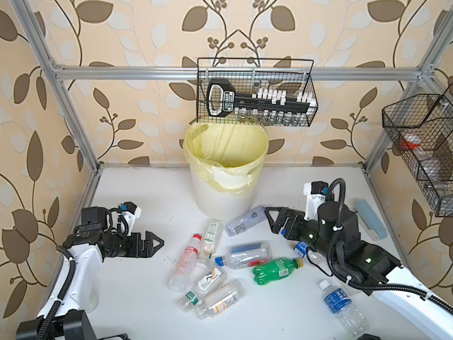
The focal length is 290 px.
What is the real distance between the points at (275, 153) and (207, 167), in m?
0.49
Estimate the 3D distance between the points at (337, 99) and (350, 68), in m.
0.12
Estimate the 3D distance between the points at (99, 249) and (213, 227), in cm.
43.2
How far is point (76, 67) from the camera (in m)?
0.93
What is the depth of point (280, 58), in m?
0.91
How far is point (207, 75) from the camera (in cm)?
91.6
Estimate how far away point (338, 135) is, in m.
1.13
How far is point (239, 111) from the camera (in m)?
0.89
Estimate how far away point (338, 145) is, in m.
1.18
